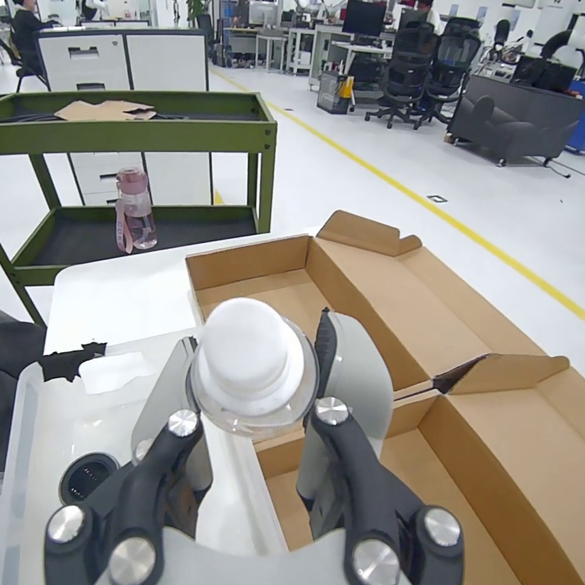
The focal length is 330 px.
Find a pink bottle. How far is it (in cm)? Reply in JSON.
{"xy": [136, 218], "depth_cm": 91.2}
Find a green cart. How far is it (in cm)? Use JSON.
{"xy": [116, 137], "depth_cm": 59.2}
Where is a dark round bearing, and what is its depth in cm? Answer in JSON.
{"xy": [88, 475], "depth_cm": 29.4}
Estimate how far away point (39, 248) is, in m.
0.912
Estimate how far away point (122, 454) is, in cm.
36.0
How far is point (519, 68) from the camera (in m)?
2.564
